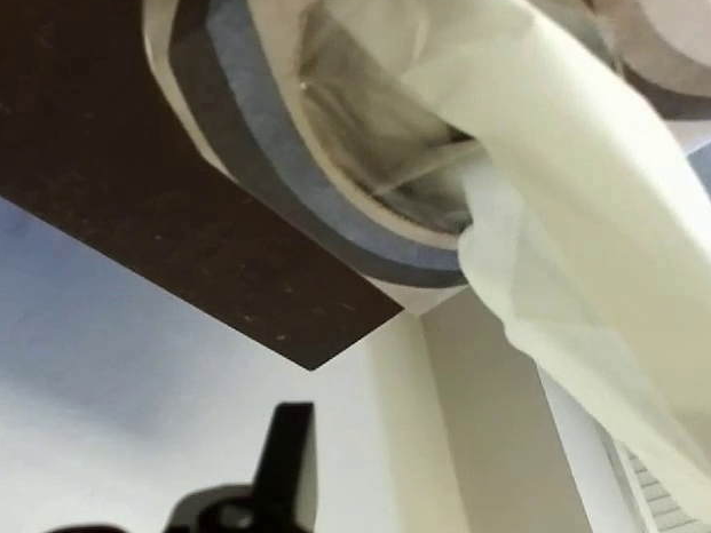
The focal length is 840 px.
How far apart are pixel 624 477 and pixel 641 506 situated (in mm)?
60

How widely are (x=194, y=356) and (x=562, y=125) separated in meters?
0.938

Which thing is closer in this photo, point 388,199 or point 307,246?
point 388,199

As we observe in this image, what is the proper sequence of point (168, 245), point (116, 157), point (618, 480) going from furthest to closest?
1. point (618, 480)
2. point (168, 245)
3. point (116, 157)

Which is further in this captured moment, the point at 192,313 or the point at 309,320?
the point at 192,313

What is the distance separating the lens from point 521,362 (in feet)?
4.986

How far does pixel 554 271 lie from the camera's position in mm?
186

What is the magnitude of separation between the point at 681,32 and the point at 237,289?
51.6cm

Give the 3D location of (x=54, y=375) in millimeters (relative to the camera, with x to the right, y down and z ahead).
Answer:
(-308, 113, 869)

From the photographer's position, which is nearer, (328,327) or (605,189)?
(605,189)

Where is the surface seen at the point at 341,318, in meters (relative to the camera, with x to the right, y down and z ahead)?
(-0.011, 0.045, 0.715)

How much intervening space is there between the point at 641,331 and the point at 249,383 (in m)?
0.995

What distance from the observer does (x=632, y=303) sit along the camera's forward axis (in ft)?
0.554

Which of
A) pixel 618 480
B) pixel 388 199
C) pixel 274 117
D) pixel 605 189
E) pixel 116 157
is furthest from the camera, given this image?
pixel 618 480

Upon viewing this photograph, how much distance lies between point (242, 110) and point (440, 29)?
0.154ft

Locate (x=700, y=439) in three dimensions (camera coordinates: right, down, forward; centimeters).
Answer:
(7.0, 3.5, 16.5)

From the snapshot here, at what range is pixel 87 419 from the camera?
34.39 inches

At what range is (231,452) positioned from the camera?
1.030 metres

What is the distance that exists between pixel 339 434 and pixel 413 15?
111.0 cm

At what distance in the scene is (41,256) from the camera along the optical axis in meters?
0.951

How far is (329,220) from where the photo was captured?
0.219 meters

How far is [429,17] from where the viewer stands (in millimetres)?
183

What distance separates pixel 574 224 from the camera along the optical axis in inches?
6.87
